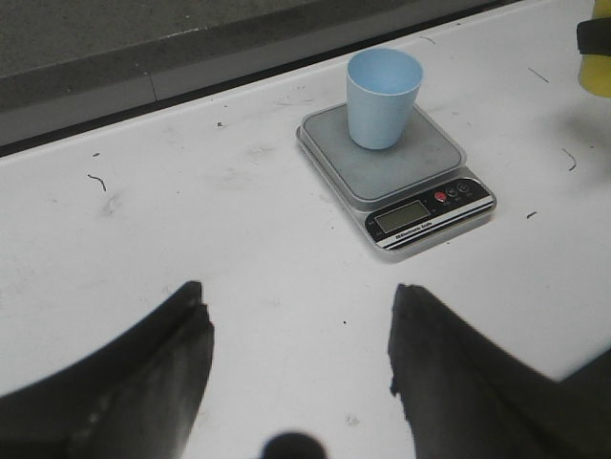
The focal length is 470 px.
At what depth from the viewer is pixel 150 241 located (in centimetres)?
47.0

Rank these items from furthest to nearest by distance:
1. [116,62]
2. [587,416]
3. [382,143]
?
[116,62] > [382,143] > [587,416]

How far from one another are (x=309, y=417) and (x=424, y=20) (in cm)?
60.0

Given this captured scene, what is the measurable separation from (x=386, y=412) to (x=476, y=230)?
0.211m

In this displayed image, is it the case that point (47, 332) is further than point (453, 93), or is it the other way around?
point (453, 93)

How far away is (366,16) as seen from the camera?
0.653m

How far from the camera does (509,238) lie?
478mm

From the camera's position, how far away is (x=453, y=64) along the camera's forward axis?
2.200 feet

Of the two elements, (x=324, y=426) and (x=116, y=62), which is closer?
(x=324, y=426)

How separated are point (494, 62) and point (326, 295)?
0.452 meters

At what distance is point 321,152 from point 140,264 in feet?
0.705

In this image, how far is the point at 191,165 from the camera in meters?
0.537

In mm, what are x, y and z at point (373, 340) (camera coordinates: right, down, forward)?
(58, 115, 406)

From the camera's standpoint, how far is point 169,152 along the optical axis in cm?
55.0

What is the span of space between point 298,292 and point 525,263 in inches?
8.79

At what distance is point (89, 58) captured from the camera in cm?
50.7

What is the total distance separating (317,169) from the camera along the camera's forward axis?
1.757ft

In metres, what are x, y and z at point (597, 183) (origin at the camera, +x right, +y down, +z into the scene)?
(0.325, -0.028, 0.528)

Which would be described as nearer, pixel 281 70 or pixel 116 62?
pixel 116 62

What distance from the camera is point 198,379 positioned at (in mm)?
108

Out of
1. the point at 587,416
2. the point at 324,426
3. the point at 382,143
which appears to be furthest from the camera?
the point at 382,143

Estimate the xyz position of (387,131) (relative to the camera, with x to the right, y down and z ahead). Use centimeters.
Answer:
(8.2, -7.8, 47.6)

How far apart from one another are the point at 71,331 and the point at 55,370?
0.114 ft
